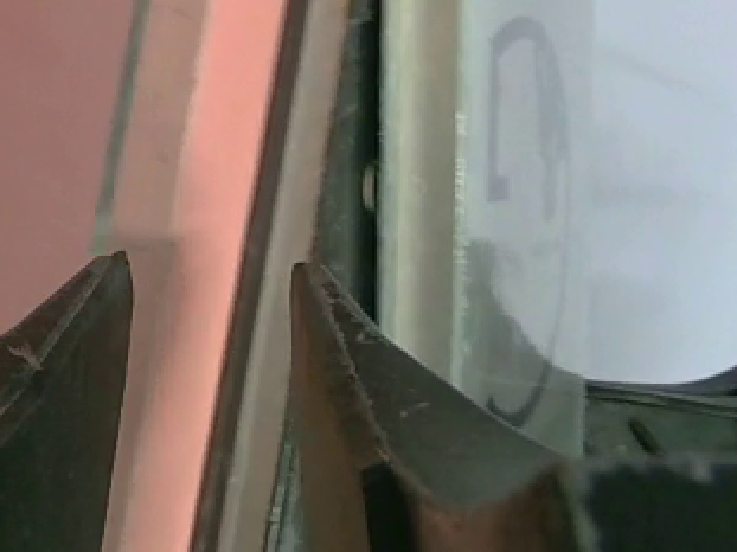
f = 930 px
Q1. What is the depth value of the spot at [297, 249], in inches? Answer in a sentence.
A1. Seen from the camera, the spot at [297, 249] lies at a depth of 7.5 inches.

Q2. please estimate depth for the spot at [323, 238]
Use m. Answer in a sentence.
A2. The depth of the spot at [323, 238] is 0.192 metres.

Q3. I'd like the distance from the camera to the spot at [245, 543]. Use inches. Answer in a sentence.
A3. The range from the camera to the spot at [245, 543] is 7.2 inches.

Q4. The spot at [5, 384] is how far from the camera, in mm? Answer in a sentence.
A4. The spot at [5, 384] is at a depth of 89 millimetres.

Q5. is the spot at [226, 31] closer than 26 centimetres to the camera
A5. yes

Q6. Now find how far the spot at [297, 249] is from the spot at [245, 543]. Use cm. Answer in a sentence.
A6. The actual distance between the spot at [245, 543] and the spot at [297, 249] is close to 5.8 centimetres.

